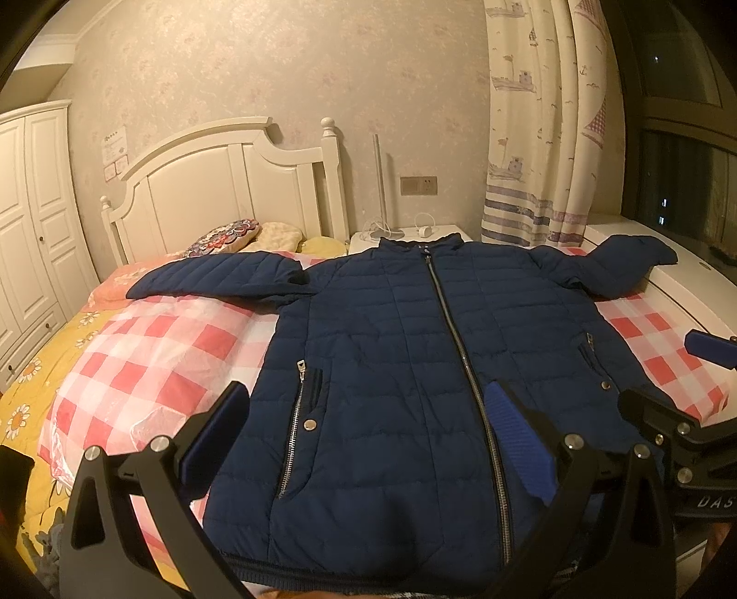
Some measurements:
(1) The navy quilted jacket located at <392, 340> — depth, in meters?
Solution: Around 0.359 meters
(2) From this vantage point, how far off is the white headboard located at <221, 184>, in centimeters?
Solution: Around 115.2 centimeters
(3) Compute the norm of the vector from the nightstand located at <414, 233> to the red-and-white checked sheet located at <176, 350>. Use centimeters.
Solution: Around 107.5 centimeters
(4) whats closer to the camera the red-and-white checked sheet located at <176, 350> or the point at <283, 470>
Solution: The point at <283, 470>
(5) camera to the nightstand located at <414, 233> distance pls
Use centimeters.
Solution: Around 122.0 centimeters
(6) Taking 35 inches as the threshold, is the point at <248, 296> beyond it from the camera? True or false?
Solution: False
